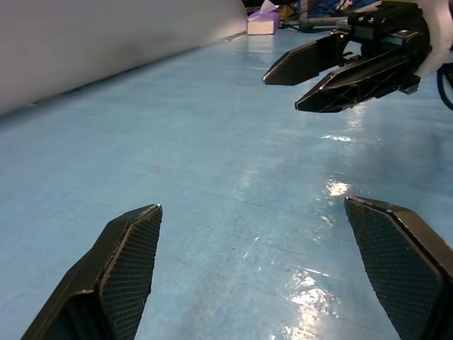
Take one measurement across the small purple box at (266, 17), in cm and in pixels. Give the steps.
Real size ≈ 10.0 cm
Opposite edges: (248, 17), (278, 17)
Size in pixels = 278 - 248 = 30 px
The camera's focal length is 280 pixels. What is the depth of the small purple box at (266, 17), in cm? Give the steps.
Depth = focal length × real size / size in pixels = 280 × 10.0 / 30 = 93.3 cm
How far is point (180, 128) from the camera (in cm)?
35.1
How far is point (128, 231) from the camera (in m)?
0.077
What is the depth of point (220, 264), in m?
0.174
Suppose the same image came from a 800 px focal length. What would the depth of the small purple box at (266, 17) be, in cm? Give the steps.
Depth = focal length × real size / size in pixels = 800 × 10.0 / 30 = 266.7 cm
